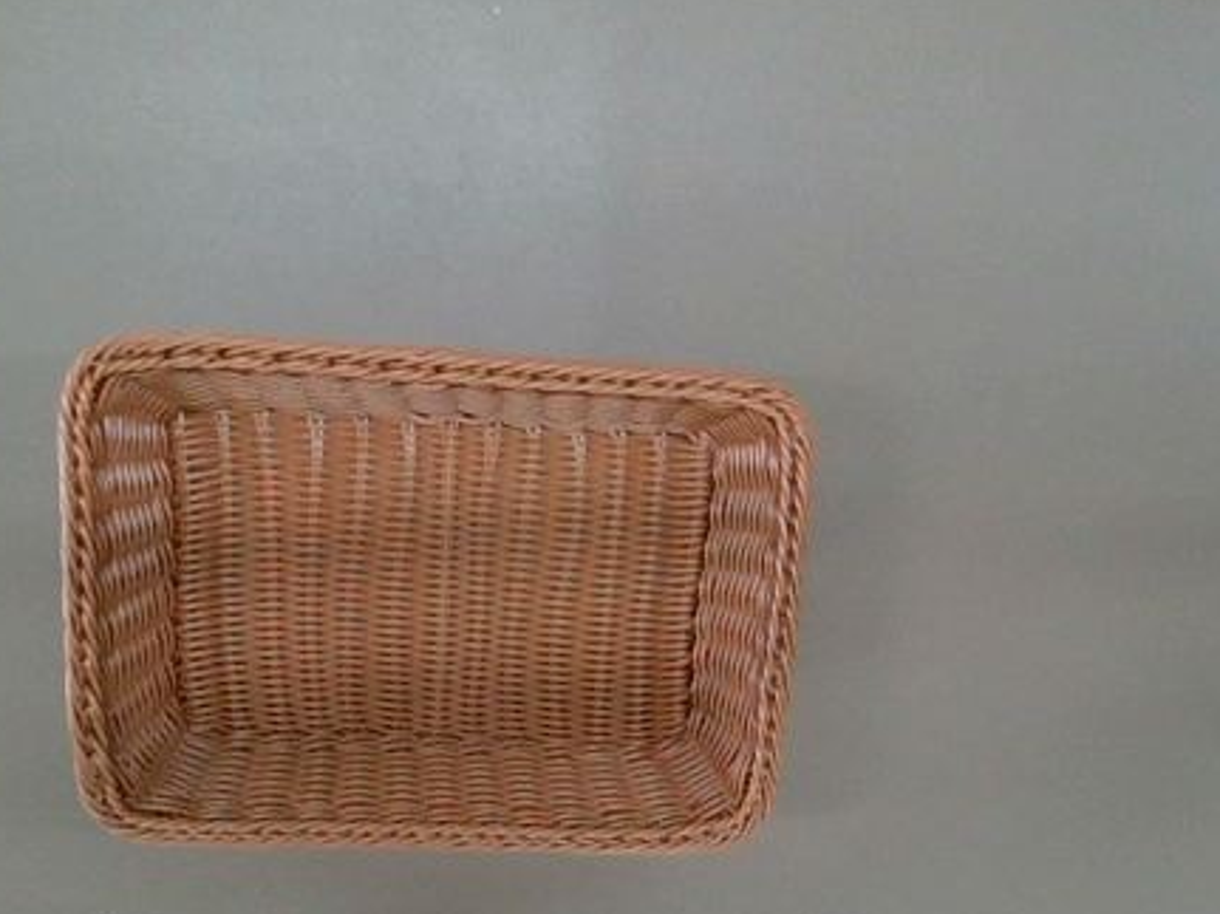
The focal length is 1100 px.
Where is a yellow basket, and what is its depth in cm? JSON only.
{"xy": [400, 598], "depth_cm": 57.1}
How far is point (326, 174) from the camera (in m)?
0.53
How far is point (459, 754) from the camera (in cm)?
58.5
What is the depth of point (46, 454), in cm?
54.2
